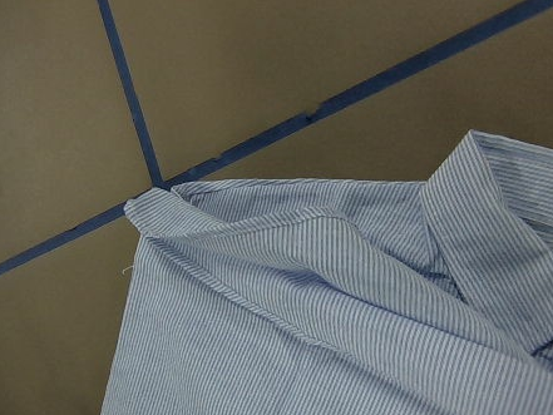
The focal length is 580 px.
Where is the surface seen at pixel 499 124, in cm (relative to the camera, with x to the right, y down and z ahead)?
(12.1, -4.5, 32.7)

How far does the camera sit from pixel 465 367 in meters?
0.30

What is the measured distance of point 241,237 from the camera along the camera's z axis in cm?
34.0

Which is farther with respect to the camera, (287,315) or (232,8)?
(232,8)

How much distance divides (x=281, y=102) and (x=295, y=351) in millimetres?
161

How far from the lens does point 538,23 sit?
0.32 metres

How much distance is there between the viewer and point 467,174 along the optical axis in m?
0.32

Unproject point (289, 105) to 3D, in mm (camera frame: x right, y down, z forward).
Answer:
(8, -66, 381)

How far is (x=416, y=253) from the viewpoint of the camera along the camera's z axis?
0.33 meters

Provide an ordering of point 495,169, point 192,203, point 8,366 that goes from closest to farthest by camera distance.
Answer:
point 495,169 → point 192,203 → point 8,366

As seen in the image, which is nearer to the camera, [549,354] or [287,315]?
[549,354]

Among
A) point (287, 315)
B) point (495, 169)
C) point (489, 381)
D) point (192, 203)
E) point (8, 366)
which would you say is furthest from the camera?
point (8, 366)

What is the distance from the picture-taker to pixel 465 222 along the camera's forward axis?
32.1cm

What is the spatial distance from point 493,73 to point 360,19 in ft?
0.28

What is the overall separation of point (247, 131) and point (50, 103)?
0.20 metres

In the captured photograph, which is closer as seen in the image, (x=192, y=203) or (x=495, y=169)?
(x=495, y=169)

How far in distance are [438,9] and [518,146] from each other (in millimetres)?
93

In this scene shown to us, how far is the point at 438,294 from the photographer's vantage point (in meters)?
0.30

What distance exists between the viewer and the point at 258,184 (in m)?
0.38

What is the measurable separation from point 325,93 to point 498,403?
202 mm

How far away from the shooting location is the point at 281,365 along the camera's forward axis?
0.36m

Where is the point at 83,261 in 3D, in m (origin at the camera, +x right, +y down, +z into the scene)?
(-0.156, 0.044, 0.459)

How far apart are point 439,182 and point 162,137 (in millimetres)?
204
